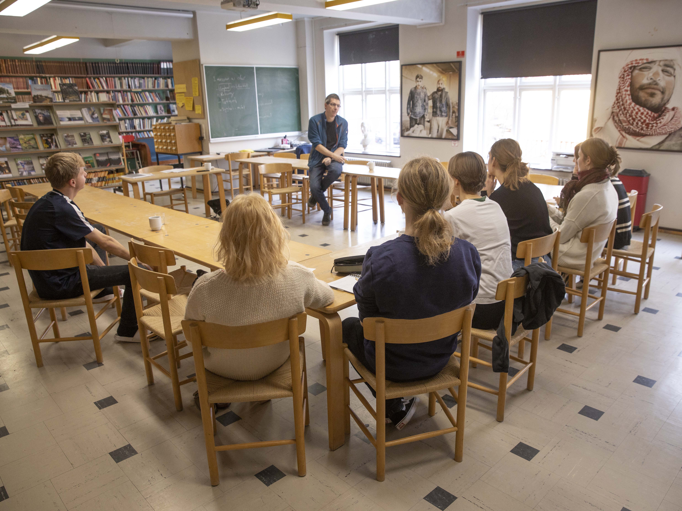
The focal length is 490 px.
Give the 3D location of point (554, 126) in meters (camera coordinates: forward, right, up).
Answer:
(6.60, 2.90, 1.75)

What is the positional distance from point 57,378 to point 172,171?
3708 mm

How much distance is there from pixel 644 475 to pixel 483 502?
71 centimetres

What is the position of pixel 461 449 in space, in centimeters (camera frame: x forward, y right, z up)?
(210, 52, -84)

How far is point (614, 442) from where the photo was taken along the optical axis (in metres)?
2.20

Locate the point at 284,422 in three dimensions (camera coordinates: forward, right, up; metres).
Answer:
(2.44, -0.28, -0.83)

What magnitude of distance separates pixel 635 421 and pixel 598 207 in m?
1.37

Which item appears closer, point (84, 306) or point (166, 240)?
point (166, 240)

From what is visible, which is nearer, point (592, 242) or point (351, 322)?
point (351, 322)

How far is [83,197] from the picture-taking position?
4750mm

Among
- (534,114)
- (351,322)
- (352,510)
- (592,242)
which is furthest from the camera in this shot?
(534,114)

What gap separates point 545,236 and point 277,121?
23.4 ft

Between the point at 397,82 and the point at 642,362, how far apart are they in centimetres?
671

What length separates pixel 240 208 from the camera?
6.02 ft

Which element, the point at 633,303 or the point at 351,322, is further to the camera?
the point at 633,303

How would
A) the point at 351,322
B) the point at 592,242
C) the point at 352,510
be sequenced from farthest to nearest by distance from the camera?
1. the point at 592,242
2. the point at 351,322
3. the point at 352,510

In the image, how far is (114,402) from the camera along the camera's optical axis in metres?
2.67

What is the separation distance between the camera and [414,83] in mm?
7662

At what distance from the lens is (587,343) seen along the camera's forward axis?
313cm

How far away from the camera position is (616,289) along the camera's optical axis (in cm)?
348

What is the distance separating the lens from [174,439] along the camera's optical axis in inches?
92.0

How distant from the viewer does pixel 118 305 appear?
3566mm

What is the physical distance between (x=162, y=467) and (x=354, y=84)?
27.1ft
